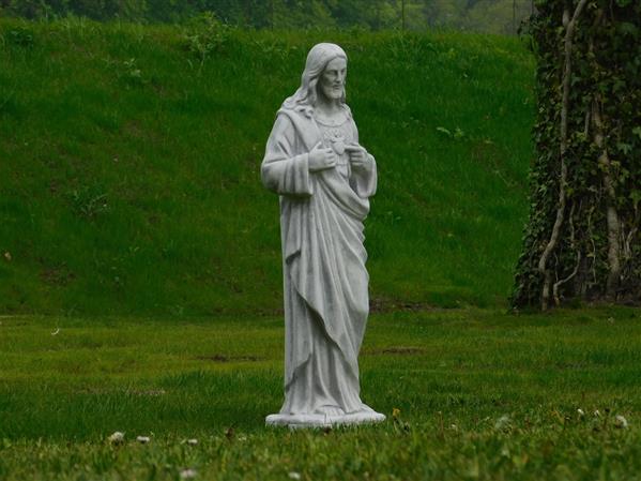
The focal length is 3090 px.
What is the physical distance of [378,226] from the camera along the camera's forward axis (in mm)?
53281

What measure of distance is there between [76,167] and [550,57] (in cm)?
1392

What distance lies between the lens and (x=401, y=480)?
40.5ft

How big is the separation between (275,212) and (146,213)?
8.67 ft

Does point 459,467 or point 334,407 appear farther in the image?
point 334,407

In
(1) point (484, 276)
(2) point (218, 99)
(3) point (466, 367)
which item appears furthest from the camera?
(2) point (218, 99)

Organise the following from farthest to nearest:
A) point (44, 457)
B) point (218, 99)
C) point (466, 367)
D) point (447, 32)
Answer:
point (447, 32), point (218, 99), point (466, 367), point (44, 457)

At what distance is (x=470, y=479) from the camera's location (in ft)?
39.3

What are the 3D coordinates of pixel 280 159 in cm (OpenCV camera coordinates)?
(-29, -59, 2234)

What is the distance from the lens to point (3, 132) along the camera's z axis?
181 feet

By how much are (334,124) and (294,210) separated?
3.05ft

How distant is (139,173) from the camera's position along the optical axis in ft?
179

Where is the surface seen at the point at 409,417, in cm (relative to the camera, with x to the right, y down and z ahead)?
(66, 132, 2306)

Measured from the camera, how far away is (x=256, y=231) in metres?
51.7

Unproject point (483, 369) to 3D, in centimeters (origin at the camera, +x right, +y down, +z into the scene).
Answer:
(158, 125, 3006)

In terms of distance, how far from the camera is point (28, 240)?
160ft

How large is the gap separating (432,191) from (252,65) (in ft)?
27.4

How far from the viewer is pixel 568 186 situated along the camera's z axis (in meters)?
40.1

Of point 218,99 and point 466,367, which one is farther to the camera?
point 218,99

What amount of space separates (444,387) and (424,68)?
133ft

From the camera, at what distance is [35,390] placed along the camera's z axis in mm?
27375

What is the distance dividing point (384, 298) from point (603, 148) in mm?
8352

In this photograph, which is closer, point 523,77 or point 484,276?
point 484,276
